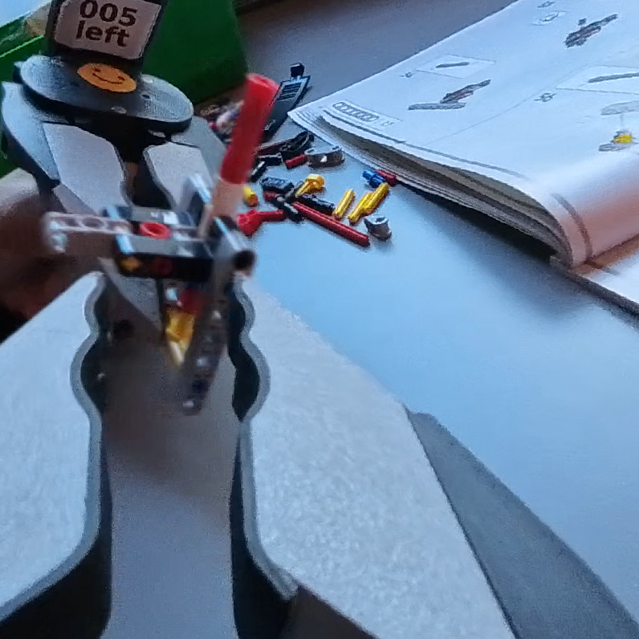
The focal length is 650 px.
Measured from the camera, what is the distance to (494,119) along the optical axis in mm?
348

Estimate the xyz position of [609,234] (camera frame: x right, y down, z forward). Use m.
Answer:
(0.096, -0.029, 0.259)

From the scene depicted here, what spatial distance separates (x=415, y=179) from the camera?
1.125 feet

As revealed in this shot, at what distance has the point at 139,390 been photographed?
277 millimetres

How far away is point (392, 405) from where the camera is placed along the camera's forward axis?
3.97 inches

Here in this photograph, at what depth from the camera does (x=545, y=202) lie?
0.850 ft

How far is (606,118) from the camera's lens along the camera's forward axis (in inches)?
11.89

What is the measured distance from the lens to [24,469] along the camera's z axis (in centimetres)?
7.7

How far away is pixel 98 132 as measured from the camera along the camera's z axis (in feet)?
0.814

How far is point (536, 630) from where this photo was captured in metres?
0.071

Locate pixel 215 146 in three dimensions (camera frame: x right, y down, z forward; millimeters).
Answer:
(-47, -72, 271)
